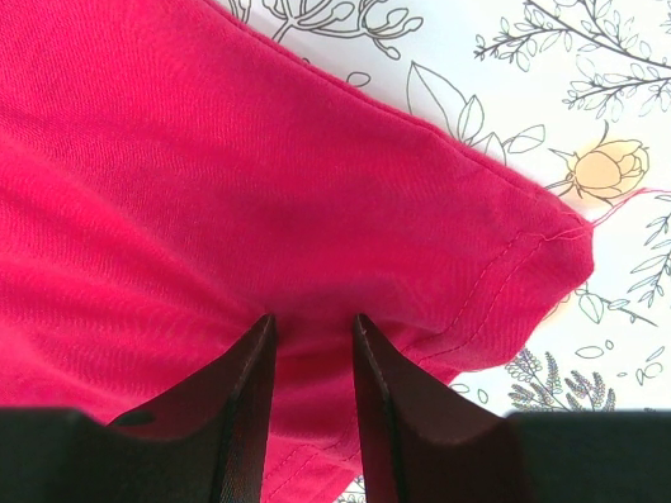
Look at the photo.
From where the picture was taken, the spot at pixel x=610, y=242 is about 14 centimetres away.
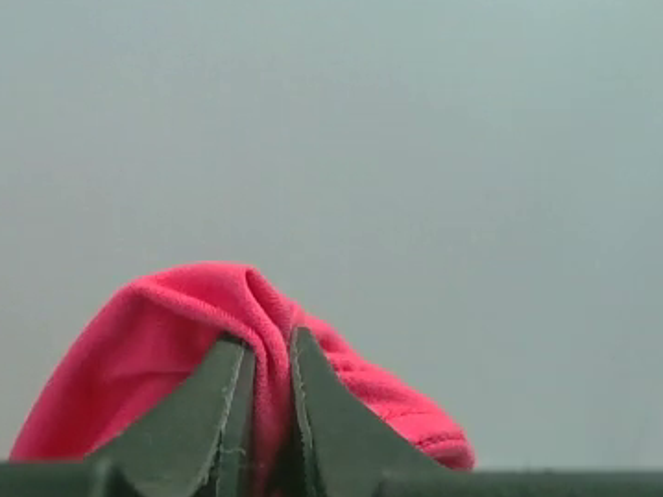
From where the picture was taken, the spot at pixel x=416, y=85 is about 59 centimetres away.
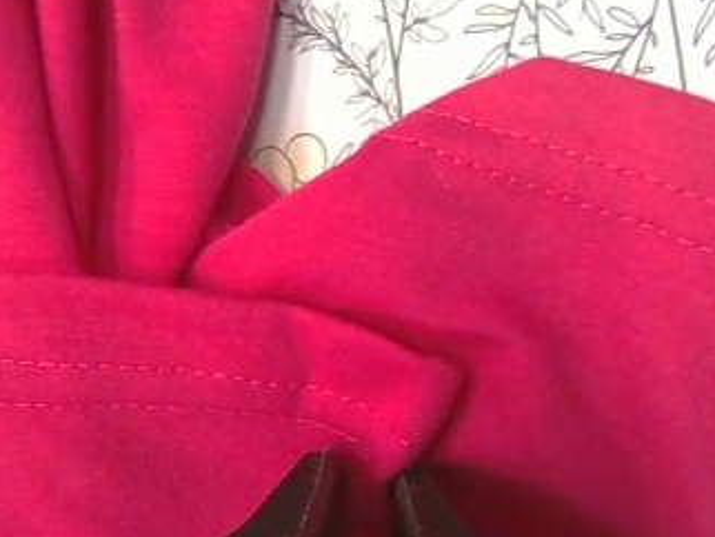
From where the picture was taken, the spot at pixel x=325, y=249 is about 14 centimetres away.
